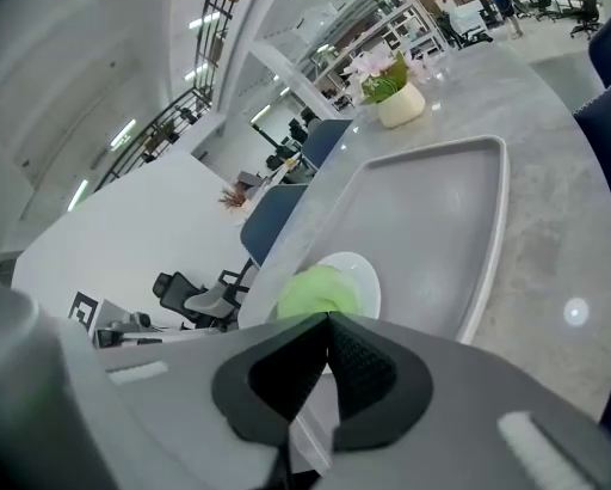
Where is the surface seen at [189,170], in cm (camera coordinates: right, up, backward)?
(-195.2, 117.5, -262.8)

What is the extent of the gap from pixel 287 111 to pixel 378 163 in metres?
5.873

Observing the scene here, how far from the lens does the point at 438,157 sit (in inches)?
8.09

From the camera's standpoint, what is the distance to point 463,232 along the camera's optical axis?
0.471 ft

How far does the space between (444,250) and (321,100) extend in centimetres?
347.6

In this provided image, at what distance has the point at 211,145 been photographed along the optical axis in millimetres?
4384

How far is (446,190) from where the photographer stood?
0.177m

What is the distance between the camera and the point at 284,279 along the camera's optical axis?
422 millimetres

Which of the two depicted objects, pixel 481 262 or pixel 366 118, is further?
pixel 366 118

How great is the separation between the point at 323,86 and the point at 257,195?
3400mm

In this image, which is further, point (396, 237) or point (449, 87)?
point (449, 87)

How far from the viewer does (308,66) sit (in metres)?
2.634

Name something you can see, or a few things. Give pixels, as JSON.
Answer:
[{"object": "vegetable", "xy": [313, 289]}]

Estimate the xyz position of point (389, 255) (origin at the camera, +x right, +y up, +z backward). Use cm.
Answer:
(10.5, -1.4, -21.3)

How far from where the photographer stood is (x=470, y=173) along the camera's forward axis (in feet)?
0.504

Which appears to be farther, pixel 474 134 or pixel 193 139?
pixel 193 139

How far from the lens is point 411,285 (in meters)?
0.172

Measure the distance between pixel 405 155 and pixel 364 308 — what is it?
0.835 feet
